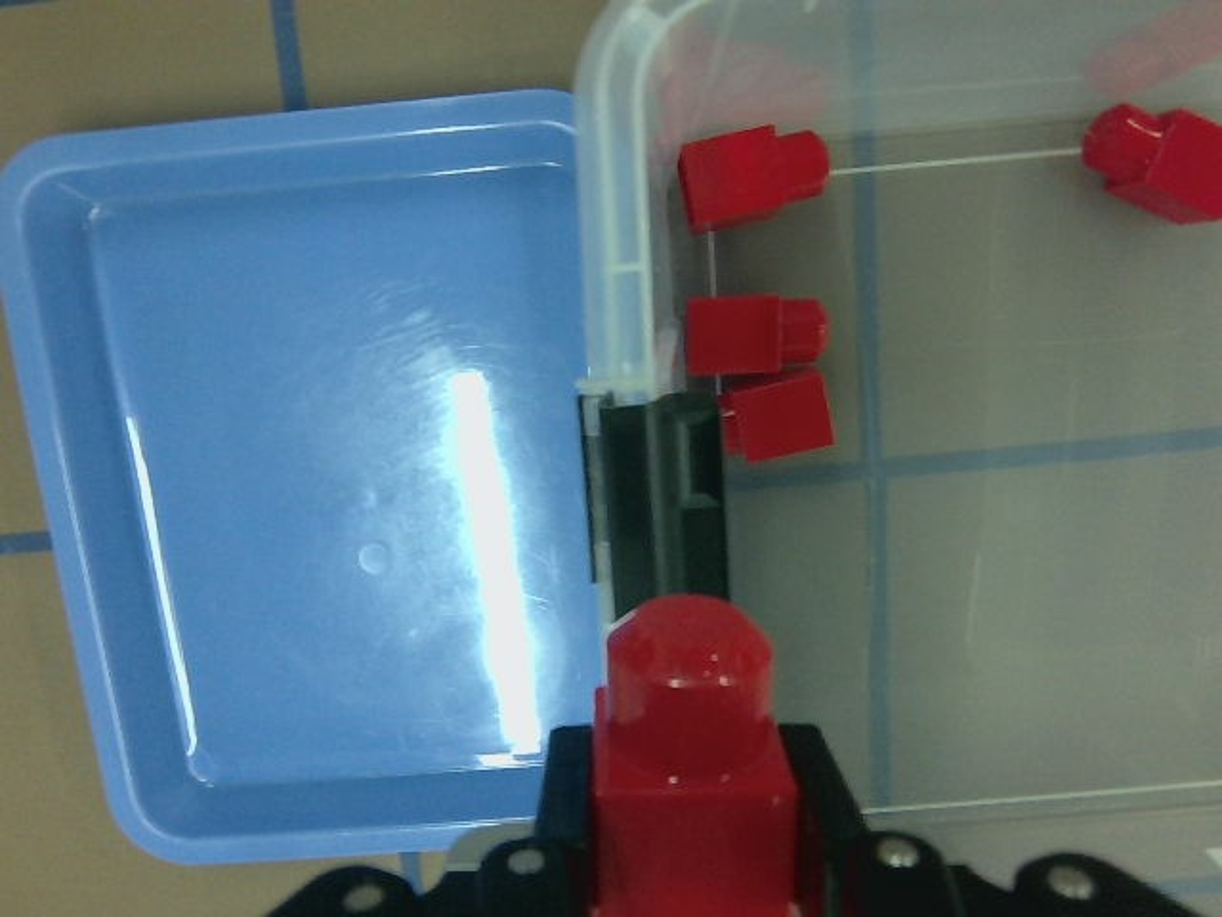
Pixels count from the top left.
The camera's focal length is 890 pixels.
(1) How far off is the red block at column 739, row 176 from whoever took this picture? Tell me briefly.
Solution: 0.349 metres or so.
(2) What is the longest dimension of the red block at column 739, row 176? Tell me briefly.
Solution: About 0.060 metres, I think.
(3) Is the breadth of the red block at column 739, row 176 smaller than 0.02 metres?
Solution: No
